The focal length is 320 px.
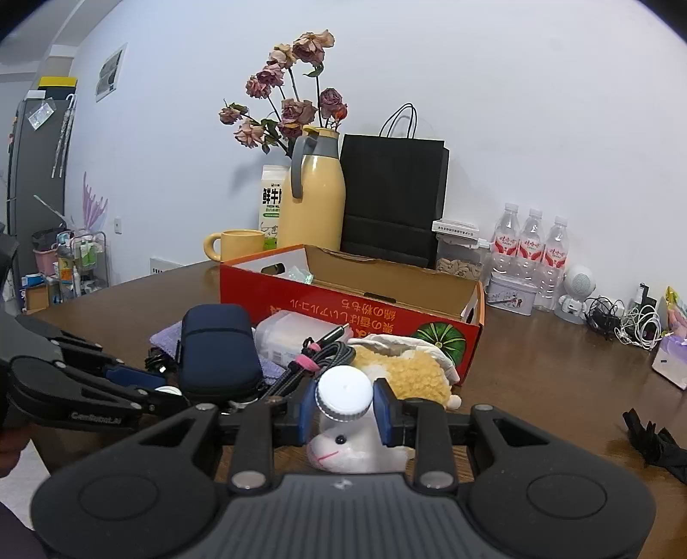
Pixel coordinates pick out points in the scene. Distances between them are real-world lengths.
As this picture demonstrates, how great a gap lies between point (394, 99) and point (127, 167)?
1.366 metres

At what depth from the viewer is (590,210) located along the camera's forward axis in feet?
1.875

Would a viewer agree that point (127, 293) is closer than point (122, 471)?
No

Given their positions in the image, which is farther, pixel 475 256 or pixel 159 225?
pixel 159 225

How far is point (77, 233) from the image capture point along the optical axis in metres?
1.537

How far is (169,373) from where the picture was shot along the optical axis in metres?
0.260

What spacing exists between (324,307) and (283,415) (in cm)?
25.5

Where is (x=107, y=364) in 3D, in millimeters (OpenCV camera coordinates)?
(-187, 43, 199)

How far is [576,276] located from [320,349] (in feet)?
2.095

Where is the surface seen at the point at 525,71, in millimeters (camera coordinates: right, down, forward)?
(450, -595, 529)

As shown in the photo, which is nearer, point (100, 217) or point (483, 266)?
point (483, 266)

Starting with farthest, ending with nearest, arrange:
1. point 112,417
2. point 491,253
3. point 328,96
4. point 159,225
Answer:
point 159,225, point 491,253, point 328,96, point 112,417

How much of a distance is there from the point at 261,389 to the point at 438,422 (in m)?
0.190

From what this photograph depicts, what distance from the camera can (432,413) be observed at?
0.088 metres

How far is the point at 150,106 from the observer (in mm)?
1076

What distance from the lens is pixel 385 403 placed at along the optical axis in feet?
0.354

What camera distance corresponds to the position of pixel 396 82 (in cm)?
67.8

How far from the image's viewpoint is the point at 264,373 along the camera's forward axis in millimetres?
271

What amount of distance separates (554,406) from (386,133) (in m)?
0.731

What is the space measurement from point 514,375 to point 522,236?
43.5 centimetres

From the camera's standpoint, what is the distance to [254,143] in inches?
26.93

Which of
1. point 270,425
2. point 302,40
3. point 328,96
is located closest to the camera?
point 270,425

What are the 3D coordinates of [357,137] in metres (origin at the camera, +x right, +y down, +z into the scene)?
(0.032, -0.410, 0.678)
